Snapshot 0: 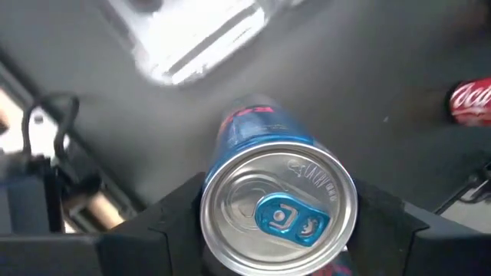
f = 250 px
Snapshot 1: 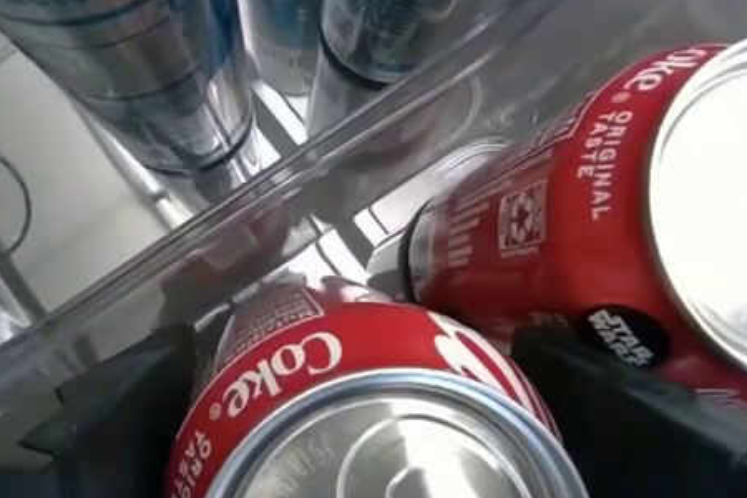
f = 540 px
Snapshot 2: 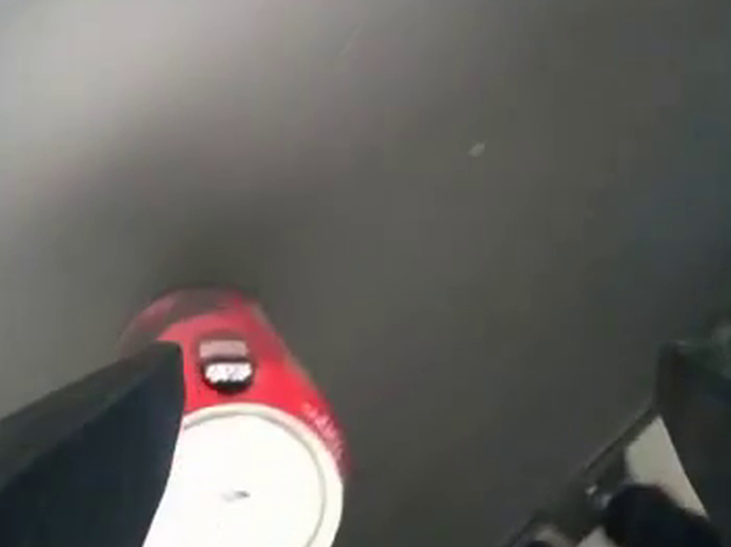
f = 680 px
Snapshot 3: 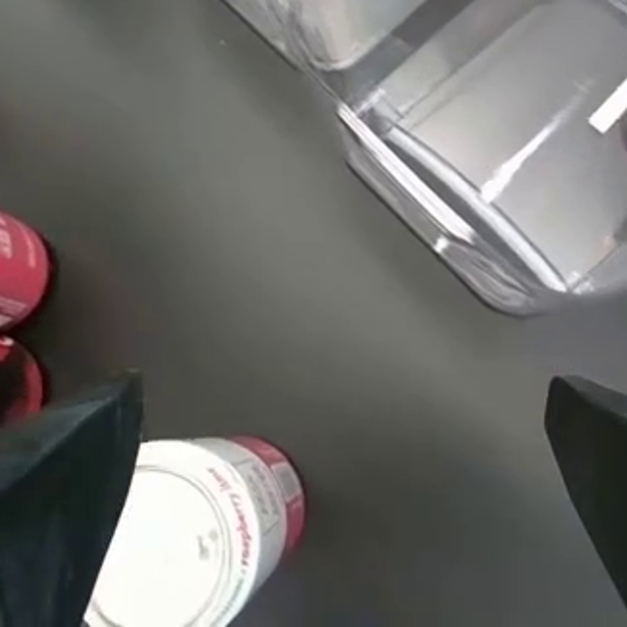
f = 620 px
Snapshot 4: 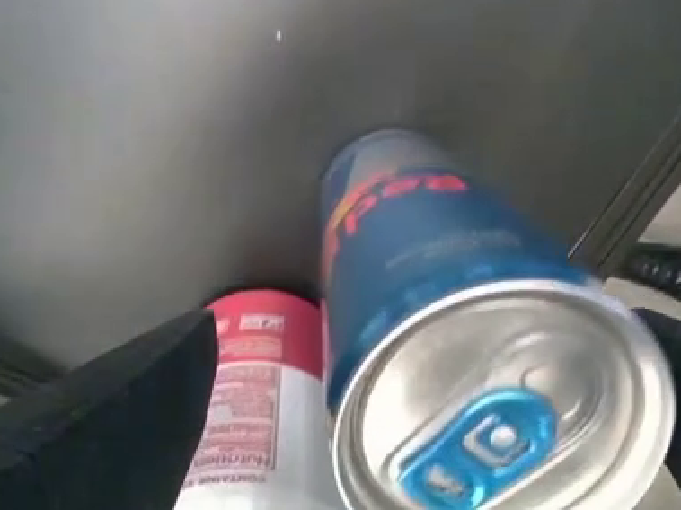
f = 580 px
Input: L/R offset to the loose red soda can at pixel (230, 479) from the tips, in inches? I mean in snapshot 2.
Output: Left by 1.5 in
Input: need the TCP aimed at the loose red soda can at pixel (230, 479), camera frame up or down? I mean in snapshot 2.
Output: Down
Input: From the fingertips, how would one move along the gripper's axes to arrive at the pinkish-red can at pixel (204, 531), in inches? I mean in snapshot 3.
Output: Left by 1.5 in, down by 3.5 in and forward by 2.5 in
